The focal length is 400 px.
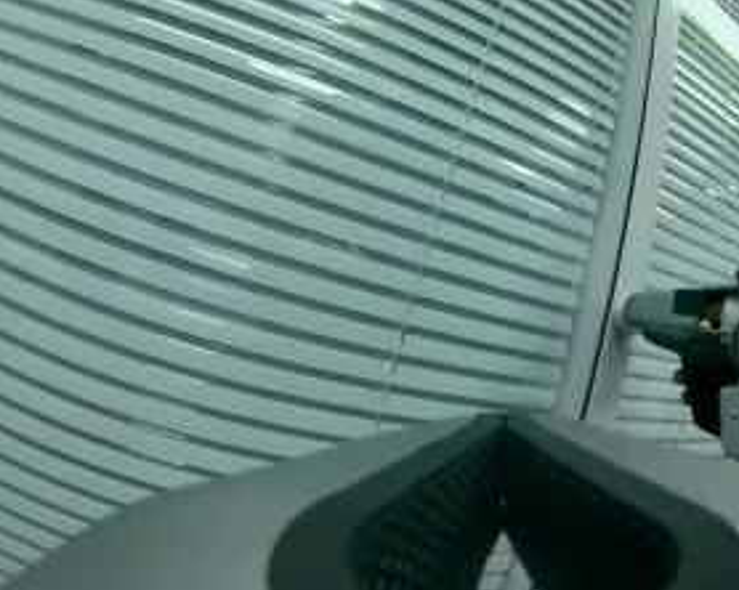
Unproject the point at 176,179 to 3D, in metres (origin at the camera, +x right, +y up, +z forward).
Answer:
(-0.134, 0.073, 0.273)

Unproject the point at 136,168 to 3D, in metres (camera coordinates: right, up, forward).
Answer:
(-0.163, 0.079, 0.268)

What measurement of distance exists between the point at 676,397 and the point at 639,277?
157mm

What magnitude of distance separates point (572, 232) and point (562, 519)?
0.289 meters

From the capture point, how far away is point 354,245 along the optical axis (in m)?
0.292

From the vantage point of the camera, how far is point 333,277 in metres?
0.293

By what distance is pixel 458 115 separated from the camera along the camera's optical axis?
293mm

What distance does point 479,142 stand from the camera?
0.973ft

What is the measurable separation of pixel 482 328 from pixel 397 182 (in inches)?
5.18

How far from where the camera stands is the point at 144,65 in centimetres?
26.0

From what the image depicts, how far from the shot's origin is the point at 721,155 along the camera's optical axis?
0.322m

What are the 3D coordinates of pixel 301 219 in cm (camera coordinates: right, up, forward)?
(-4.8, 5.2, 28.6)

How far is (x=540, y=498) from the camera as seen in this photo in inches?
3.39

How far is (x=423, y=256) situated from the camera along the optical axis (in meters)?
0.299

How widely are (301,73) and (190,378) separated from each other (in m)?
0.226

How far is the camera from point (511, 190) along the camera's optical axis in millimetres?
303

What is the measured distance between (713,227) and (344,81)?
412mm

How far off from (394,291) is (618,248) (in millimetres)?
196
